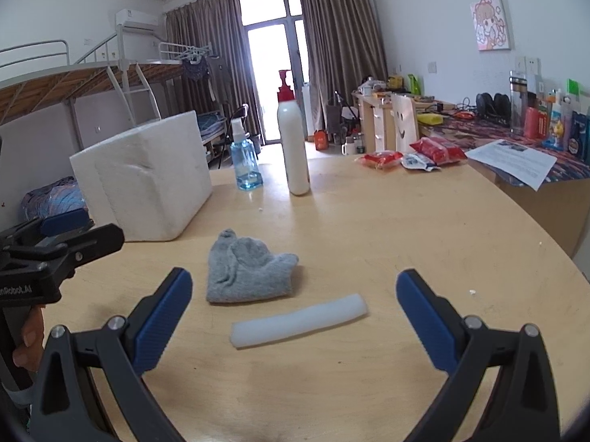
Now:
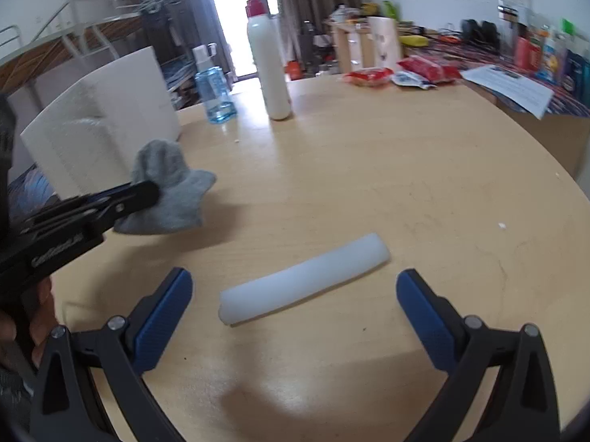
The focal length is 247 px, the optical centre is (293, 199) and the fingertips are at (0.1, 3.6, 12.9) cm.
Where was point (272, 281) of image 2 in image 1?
[275, 320]
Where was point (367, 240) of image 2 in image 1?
[351, 298]
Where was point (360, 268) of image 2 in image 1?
[343, 317]
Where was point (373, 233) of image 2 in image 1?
[357, 294]
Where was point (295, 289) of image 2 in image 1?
[291, 328]
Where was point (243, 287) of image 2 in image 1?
[251, 322]
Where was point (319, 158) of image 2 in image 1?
[327, 232]
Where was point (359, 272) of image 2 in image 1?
[342, 320]
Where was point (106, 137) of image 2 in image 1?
[151, 185]
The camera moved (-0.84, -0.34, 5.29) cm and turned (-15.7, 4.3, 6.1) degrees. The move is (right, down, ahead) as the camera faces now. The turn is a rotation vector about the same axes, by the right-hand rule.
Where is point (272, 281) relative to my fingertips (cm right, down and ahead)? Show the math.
Match in image 1: (275, 320)
Lens distortion: too large to triangulate
Depth by eye ~ 14.3 cm
Right of the camera ~ -1.3 cm
Down from the camera ~ 4.9 cm
From the fingertips = (right, down, depth) - fingertips = (-1.3, 4.9, 14.3) - (0.1, 3.6, 12.9) = (-1.4, 1.3, 1.4) cm
Would the fingertips close on that exact spot? maybe
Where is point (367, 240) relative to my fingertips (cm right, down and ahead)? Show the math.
Match in image 1: (351, 298)
Lens distortion: too large to triangulate
Depth by eye ~ 14.8 cm
Right of the camera ~ 4.6 cm
Down from the camera ~ 2.5 cm
From the fingertips = (right, down, depth) - fingertips = (4.6, 2.5, 14.8) - (0.1, 3.6, 12.9) = (4.5, -1.1, 1.9) cm
Would the fingertips close on that exact spot? no
